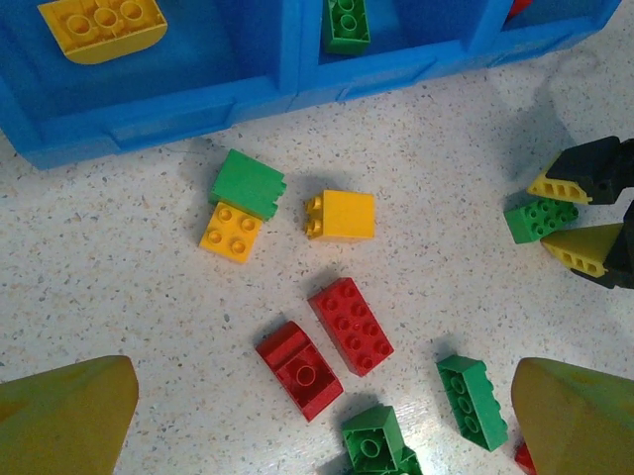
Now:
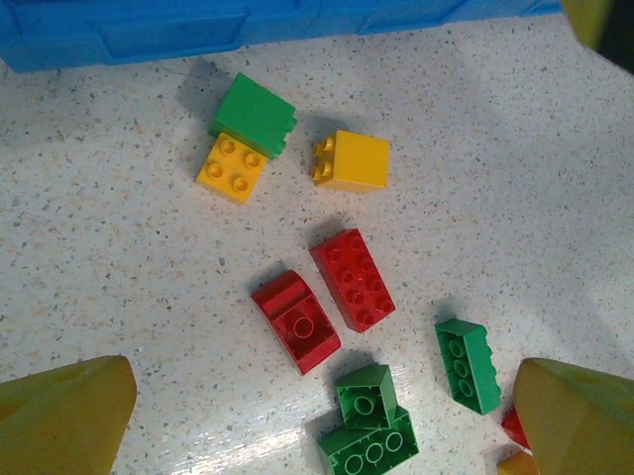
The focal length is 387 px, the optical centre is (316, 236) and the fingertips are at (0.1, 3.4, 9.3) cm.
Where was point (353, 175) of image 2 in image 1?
[342, 229]
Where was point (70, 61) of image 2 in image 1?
[85, 155]
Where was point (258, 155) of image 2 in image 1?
[253, 219]
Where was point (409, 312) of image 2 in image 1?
[409, 351]
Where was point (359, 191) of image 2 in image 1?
[351, 241]
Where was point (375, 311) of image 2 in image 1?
[374, 354]
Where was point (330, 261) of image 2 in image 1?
[327, 311]
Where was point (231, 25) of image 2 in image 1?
[221, 110]
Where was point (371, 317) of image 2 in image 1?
[370, 360]
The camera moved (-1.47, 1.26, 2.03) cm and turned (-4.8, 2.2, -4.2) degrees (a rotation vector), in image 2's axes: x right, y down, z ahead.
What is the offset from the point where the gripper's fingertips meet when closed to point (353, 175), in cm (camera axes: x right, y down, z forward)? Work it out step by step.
In image 1: (342, 229)
Lens distortion: small
With the camera's turn undone = (342, 229) rotated by (4.8, -2.2, 4.2) degrees = (329, 198)
Disparity in x = 329 - 353 = -24 px
Pixels from centre = 329 - 316 = 13 px
Depth = (focal length * move right - pixels from centre * move ahead) / disparity = (387 * (-1.47) - 13 * 2.03) / (-24) = (-568.89 - 26.39) / (-24) = -595.28 / (-24) = 24.8 cm
Right of the camera = (x - centre x) * depth / focal length = (353 - 316) * 24.8 / 387 = 2.4 cm
Down from the camera = (y - centre y) * depth / focal length = (175 - 236) * 24.8 / 387 = -3.9 cm
Offset = (right, down, depth) - fingertips = (2.4, -3.9, 24.8) - (0.1, 3.4, 9.3) = (2.3, -7.3, 15.5) cm
Would the fingertips close on that exact spot? no
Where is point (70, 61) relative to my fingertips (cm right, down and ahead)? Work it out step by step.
In image 1: (85, 155)
Lens distortion: small
With the camera's turn undone = (85, 155) rotated by (4.8, -2.2, 4.2) degrees = (67, 100)
Disparity in y = 100 - 61 = 39 px
Pixels from centre = 100 - 236 = -136 px
Depth = (focal length * move down - pixels from centre * move ahead) / disparity = (387 * 1.26 - (-136) * 2.03) / 39 = (487.62 - (-276.08)) / 39 = 763.7 / 39 = 19.6 cm
Right of the camera ≈ -12.7 cm
Down from the camera ≈ -9.0 cm
Offset = (right, down, depth) - fingertips = (-12.7, -9.0, 19.6) - (0.1, 3.4, 9.3) = (-12.8, -12.4, 10.3) cm
Would the fingertips close on that exact spot? no
